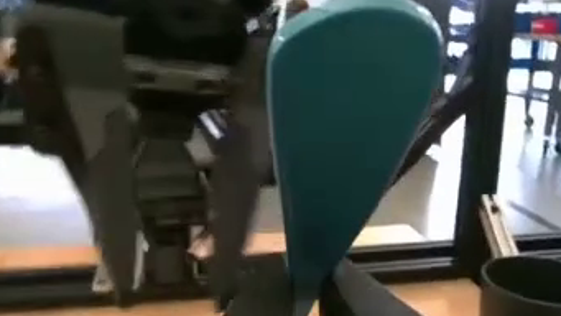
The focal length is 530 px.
Of the two, the surface at column 385, row 232 and the surface at column 99, row 23, the one nearest the camera is the surface at column 99, row 23.
A straight line from the teal spatula seen at column 351, row 74 to the surface at column 278, row 274 would be 0.04 meters long.
In camera coordinates, the teal spatula seen at column 351, row 74 has a depth of 0.07 meters.
